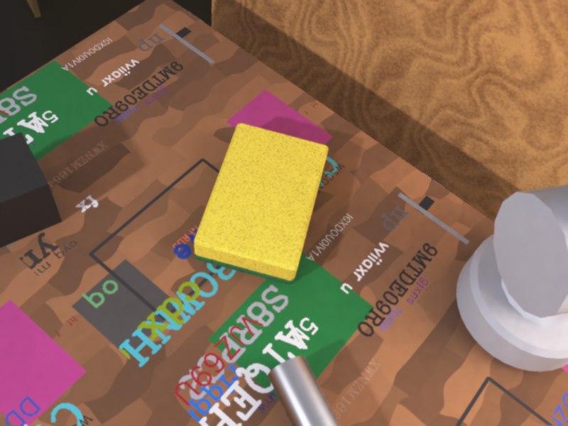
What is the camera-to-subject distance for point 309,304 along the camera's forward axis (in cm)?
44.6

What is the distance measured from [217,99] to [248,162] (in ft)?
0.296

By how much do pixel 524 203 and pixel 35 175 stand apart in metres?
0.309

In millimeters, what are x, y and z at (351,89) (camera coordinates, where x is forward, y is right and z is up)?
(642, 68, 125)

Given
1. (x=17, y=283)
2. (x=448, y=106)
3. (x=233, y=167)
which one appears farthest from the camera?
(x=448, y=106)

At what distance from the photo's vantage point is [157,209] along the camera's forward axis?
47.3 cm

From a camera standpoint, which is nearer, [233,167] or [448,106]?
[233,167]

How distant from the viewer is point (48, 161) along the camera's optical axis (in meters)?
0.484

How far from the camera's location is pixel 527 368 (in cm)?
43.2

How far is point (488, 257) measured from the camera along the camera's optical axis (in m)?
0.442

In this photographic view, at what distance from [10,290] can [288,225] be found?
19.3 cm

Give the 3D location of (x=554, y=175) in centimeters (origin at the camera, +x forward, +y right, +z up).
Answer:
(54.5, 23.2, 3.3)

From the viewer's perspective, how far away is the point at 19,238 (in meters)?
0.446

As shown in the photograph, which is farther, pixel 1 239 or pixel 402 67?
pixel 402 67

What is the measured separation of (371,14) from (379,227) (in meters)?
0.202

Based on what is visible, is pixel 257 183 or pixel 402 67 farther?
pixel 402 67

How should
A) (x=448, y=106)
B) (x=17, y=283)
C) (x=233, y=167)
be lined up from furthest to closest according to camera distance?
(x=448, y=106) → (x=233, y=167) → (x=17, y=283)

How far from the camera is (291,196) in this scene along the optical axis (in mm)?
462

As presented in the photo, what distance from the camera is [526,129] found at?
0.534 metres

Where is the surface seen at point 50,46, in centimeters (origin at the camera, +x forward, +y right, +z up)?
(169.5, -62.2, 44.4)

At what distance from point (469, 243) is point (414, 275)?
56 mm

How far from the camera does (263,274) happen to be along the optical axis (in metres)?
0.448
